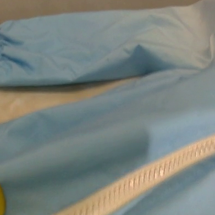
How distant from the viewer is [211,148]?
0.123 m

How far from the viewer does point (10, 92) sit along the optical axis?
0.255m

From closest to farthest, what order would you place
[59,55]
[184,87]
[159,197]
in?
1. [159,197]
2. [184,87]
3. [59,55]

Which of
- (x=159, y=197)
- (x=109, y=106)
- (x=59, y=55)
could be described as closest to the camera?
(x=159, y=197)

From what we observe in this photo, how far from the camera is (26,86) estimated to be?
0.261 meters

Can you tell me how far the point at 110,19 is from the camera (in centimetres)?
30.7

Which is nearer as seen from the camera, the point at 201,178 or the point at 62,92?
the point at 201,178

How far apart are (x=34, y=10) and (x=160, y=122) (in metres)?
0.388

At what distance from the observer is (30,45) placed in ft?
0.939

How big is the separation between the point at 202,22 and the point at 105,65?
15.8 cm

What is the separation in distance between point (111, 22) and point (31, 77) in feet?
0.447

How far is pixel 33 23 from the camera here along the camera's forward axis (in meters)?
0.314

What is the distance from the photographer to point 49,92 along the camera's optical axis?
253 mm

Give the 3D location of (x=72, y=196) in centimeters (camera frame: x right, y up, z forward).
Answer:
(-1.8, -4.6, 10.9)

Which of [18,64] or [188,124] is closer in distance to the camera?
[188,124]

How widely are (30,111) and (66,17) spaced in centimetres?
16.3

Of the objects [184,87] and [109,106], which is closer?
[184,87]

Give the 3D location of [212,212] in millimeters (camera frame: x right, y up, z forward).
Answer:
(58, -57, 114)

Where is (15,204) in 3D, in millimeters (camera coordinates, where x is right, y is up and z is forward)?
(-44, -47, 102)

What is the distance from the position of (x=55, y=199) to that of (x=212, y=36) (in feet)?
0.833

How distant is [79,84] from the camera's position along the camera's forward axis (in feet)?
0.861

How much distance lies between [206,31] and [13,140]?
26.2 cm

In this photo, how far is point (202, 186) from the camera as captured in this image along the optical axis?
0.123 m
